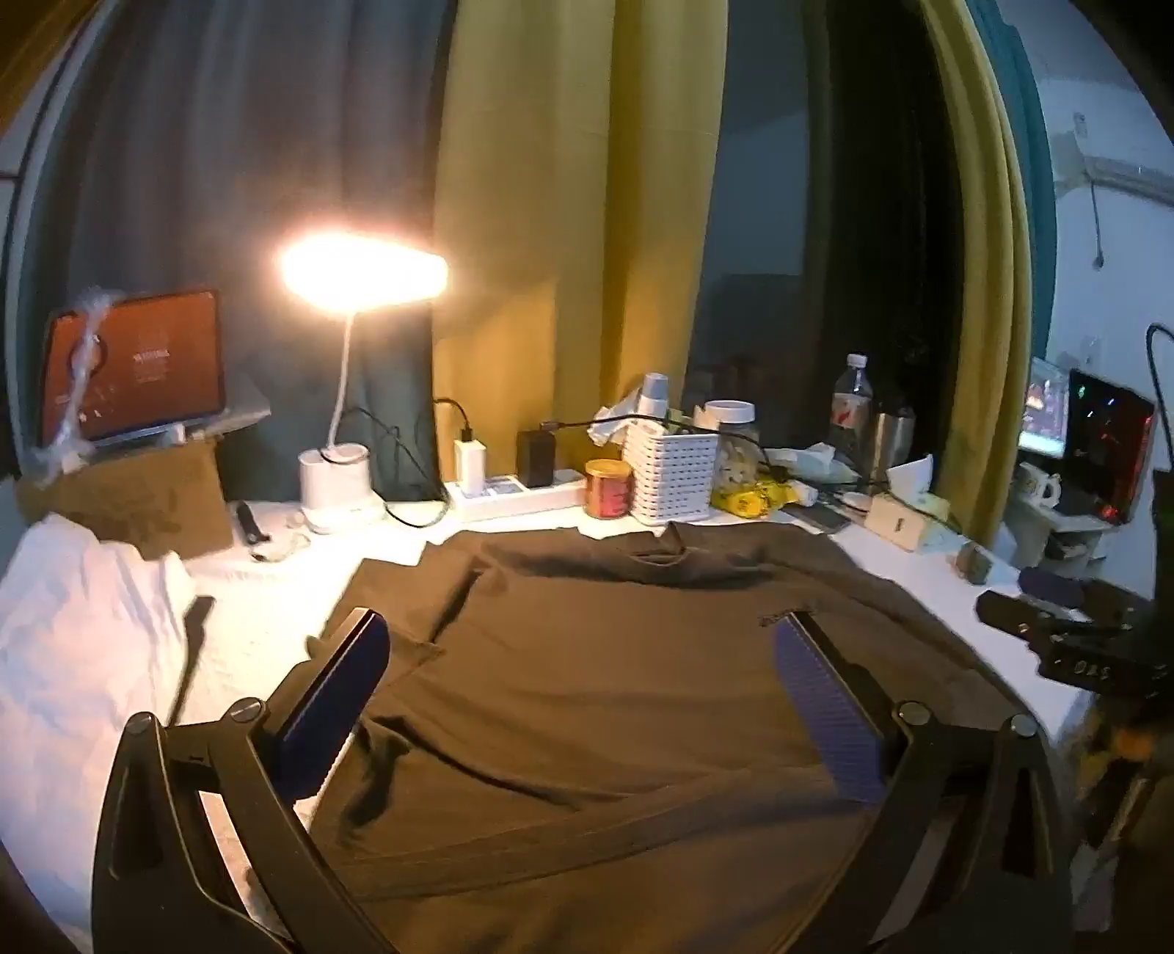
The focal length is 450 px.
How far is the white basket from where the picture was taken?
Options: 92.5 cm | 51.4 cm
51.4 cm
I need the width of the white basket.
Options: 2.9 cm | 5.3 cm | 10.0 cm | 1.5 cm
10.0 cm
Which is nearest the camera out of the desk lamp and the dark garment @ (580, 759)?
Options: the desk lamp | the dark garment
the dark garment
